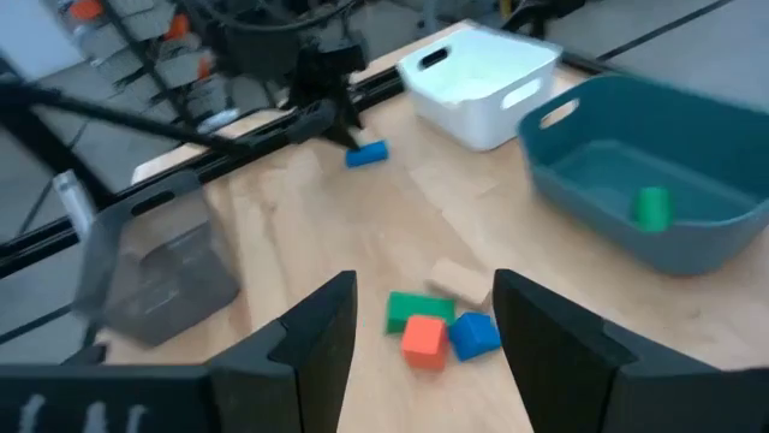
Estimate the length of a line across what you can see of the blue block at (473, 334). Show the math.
True span ≈ 3.4 cm
Opposite edges: (466, 313), (481, 355)
Apparent span = √((481 - 466)² + (355 - 313)²) = 45 px
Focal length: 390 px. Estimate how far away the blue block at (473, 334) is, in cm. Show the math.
Depth = focal length · true span / apparent span = 390 · 3.4 / 45 = 29.5 cm
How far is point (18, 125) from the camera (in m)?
0.50
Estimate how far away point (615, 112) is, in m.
0.41
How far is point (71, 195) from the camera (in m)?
0.54
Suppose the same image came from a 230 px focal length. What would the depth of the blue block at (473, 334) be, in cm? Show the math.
Depth = focal length · true span / apparent span = 230 · 3.4 / 45 = 17.4 cm
